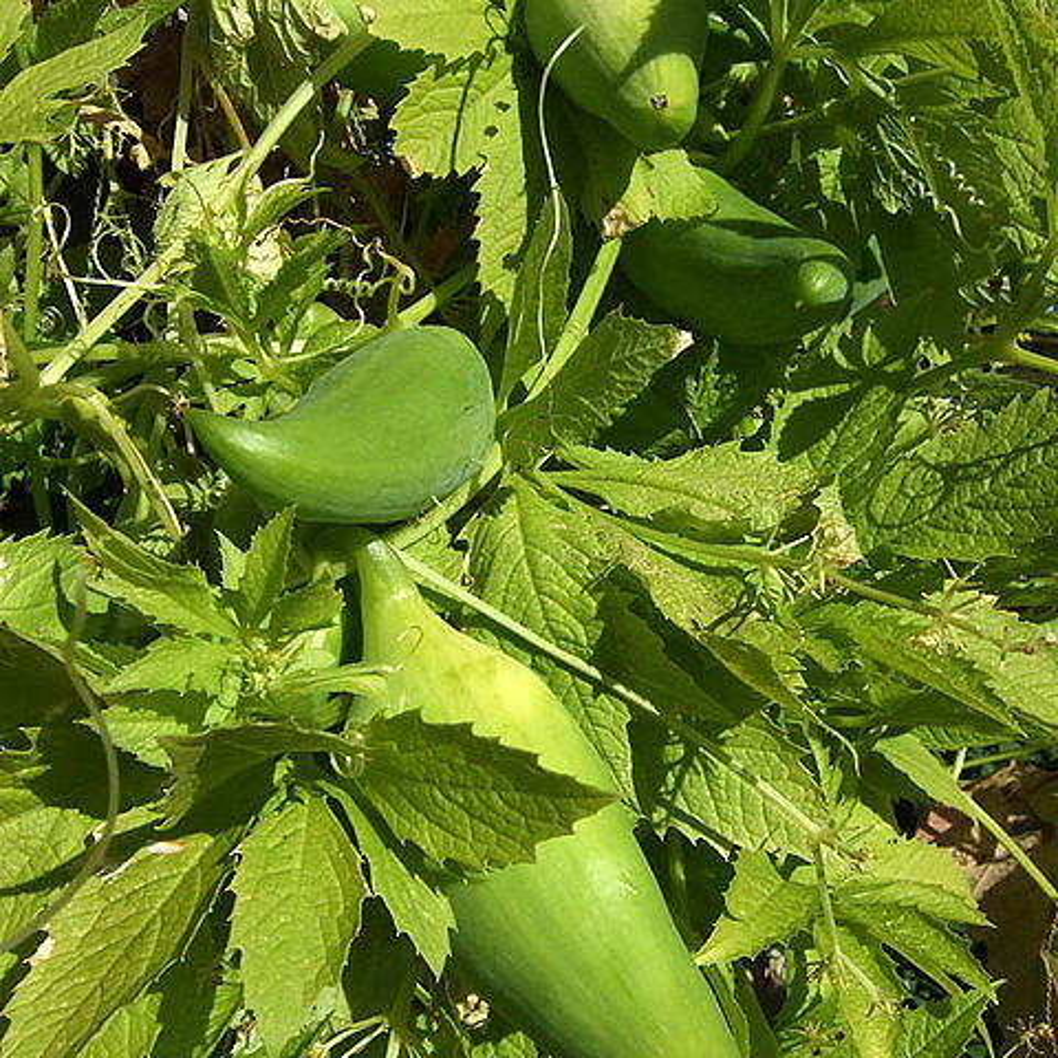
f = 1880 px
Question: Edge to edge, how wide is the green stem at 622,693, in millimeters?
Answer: around 4 mm

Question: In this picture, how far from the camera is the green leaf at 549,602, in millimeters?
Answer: around 584 mm

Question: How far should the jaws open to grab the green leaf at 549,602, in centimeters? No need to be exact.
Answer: around 4 cm

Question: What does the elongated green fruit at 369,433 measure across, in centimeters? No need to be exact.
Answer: around 5 cm

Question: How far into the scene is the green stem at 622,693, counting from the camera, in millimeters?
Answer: around 581 mm

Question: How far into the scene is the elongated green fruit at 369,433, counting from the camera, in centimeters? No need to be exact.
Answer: around 53 cm

